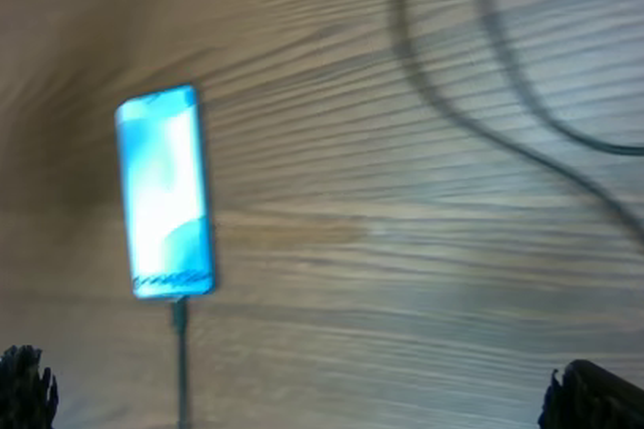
What is the longest dimension of the phone located at (160, 136) (cm)? Use a full sentence. Answer: At its longest, the phone located at (160, 136) measures roughly 15.7 cm.
Looking at this photo, what's the depth of the phone located at (160, 136) (cm)? Use a full sentence. Answer: The estimated depth of the phone located at (160, 136) from the camera is 39.6 cm.
